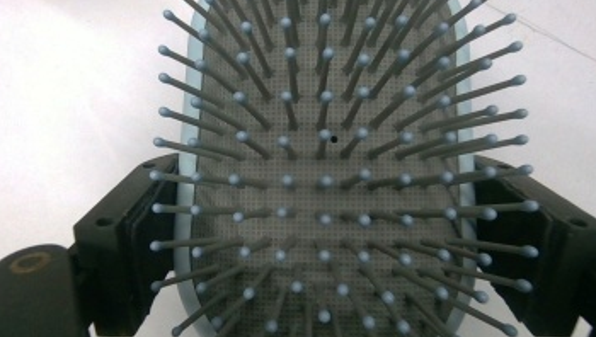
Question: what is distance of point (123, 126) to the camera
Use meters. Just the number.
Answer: 0.134

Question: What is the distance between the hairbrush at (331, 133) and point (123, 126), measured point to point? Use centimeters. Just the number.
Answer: 8.7

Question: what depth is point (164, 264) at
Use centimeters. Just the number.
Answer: 7.6

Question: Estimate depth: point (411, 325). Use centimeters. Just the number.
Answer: 8.0

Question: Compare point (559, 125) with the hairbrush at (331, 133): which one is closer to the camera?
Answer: hairbrush at (331, 133)

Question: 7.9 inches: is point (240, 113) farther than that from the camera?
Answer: no

